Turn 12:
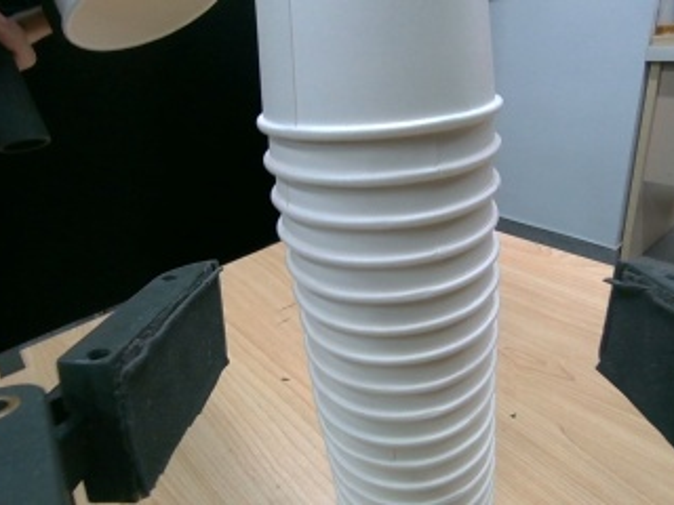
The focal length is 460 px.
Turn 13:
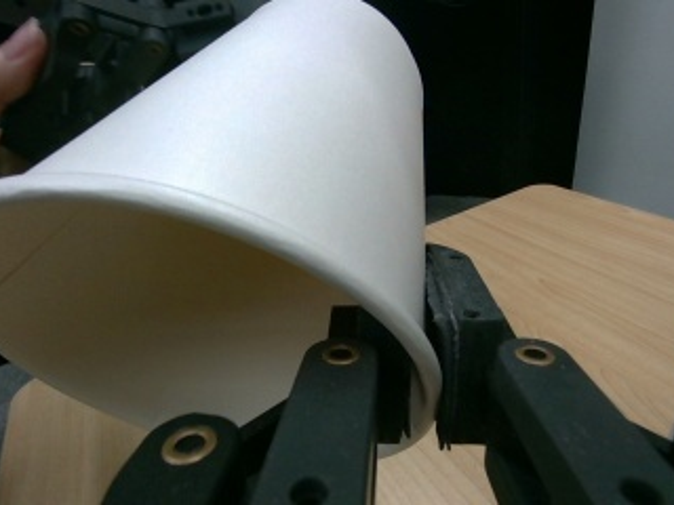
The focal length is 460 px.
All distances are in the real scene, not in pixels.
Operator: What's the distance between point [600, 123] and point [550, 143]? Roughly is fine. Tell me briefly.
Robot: distance from point [600, 123] to point [550, 143] is roughly 328 mm
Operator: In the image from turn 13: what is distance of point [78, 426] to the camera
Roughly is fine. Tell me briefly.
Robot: By my estimate, point [78, 426] is 341 mm from the camera.
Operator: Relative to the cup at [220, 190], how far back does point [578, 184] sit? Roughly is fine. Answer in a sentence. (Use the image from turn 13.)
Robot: The additional distance from the camera to point [578, 184], beyond the cup at [220, 190], is 1584 mm.
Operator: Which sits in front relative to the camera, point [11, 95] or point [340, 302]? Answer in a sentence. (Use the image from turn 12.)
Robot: Of point [11, 95] and point [340, 302], the lower depth value goes to point [340, 302].
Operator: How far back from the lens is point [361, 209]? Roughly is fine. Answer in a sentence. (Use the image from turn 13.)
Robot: Relative to the camera, point [361, 209] sits at a depth of 74 mm.
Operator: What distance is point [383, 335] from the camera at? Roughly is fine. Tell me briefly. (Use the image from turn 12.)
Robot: The z-distance from the camera to point [383, 335] is 161 mm.
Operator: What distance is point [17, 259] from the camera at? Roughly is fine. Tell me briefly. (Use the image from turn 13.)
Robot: The range from the camera to point [17, 259] is 96 mm.
